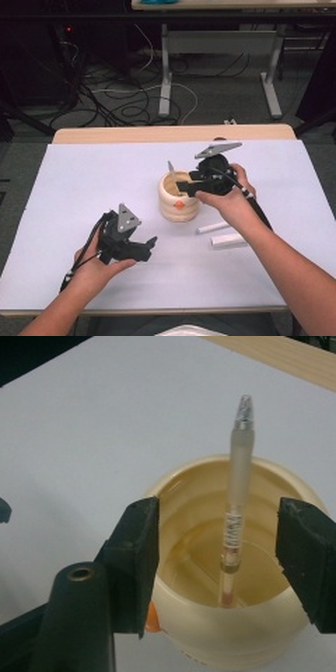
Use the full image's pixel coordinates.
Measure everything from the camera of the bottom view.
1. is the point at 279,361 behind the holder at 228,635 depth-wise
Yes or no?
Yes.
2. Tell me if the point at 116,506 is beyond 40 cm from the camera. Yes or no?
No.
